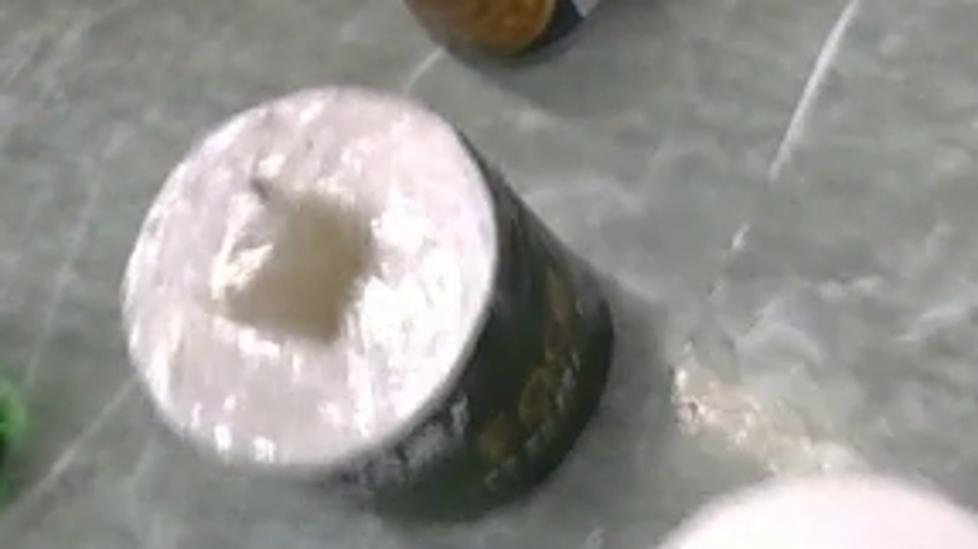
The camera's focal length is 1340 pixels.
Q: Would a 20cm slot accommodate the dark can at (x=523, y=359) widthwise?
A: Yes
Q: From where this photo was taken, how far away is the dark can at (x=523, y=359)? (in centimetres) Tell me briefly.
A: Around 34.5cm.
